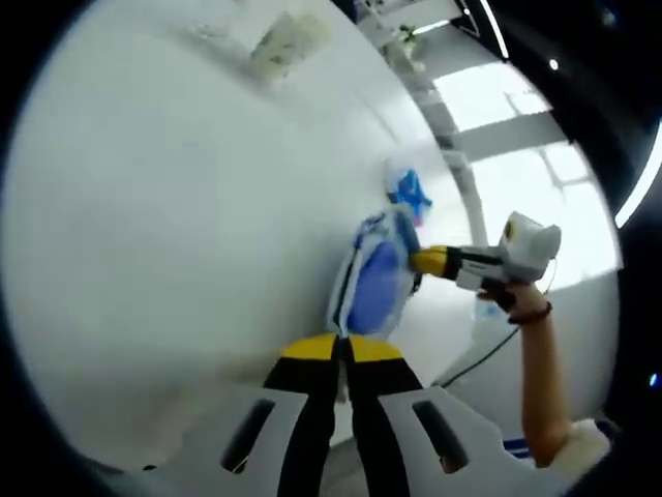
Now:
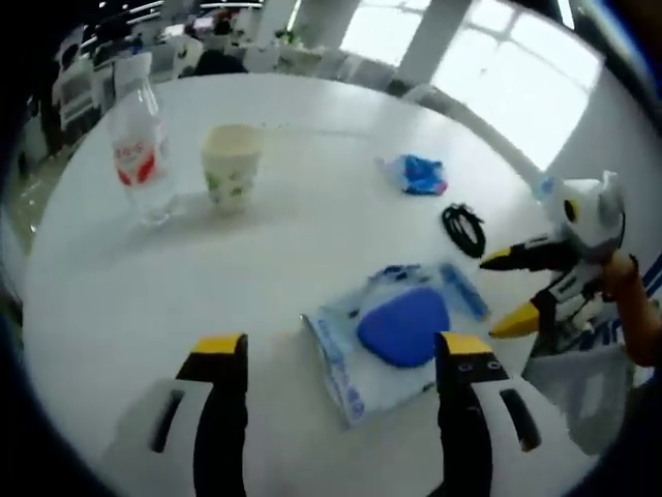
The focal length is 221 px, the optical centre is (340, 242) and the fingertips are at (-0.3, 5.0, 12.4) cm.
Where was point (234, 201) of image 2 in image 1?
[266, 67]
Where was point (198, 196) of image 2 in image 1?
[244, 46]
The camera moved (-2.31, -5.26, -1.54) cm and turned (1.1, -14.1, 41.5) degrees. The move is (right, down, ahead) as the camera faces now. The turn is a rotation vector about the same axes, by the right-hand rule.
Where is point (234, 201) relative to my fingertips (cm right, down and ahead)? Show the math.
Same point in image 1: (266, 67)
Lens distortion: too large to triangulate
Depth by eye ≈ 20.8 cm
Right of the camera ≈ -11.0 cm
Down from the camera ≈ -4.3 cm
Offset = (right, down, depth) - fingertips = (-11.0, -4.3, 20.8) - (-0.3, 5.0, 12.4) = (-10.7, -9.3, 8.4) cm
If I closed now, would that point be between the fingertips? no
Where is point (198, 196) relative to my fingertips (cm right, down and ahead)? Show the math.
Same point in image 1: (244, 46)
Lens distortion: too large to triangulate
Depth by eye ≈ 22.0 cm
Right of the camera ≈ -17.0 cm
Down from the camera ≈ -5.6 cm
Offset = (right, down, depth) - fingertips = (-17.0, -5.6, 22.0) - (-0.3, 5.0, 12.4) = (-16.7, -10.6, 9.6) cm
If I closed now, would that point be between the fingertips? no
